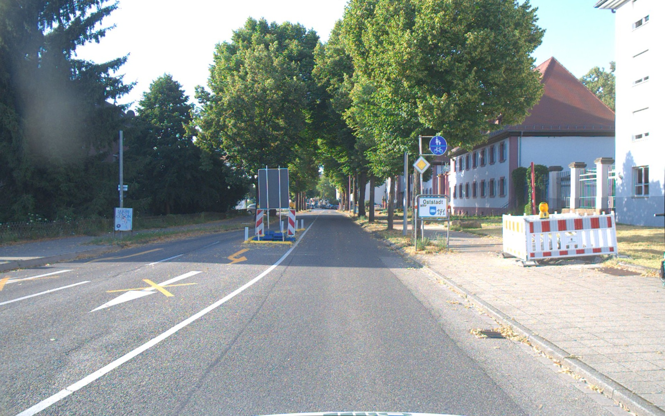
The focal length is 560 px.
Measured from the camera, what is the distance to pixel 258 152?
131 ft

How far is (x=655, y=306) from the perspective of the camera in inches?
320

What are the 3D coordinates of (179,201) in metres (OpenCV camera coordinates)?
(-14.36, -0.28, 50.62)

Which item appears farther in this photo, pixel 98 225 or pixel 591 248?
pixel 98 225

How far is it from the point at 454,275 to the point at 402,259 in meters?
4.17

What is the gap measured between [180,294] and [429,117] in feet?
36.4

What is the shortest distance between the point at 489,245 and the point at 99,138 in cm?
2059

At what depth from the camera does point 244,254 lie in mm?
17243

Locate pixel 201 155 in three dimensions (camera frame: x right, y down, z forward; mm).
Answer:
(-12270, -4194, 50344)

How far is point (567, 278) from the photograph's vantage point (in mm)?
11021

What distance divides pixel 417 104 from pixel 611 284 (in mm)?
10576

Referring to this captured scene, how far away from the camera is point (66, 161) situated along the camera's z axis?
27365 mm

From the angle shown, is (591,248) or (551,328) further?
(591,248)

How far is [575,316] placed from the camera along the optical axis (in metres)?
7.57

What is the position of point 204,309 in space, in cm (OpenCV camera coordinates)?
(-196, 146, 822)

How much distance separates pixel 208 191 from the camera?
51.4 m

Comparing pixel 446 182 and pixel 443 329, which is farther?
pixel 446 182

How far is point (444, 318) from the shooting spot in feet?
26.3

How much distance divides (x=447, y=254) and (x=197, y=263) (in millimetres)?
7182

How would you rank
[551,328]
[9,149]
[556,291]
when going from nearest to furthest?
[551,328], [556,291], [9,149]

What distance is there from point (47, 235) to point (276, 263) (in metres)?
12.2

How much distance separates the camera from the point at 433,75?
60.3 feet

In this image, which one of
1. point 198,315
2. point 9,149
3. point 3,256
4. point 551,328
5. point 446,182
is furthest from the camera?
point 446,182
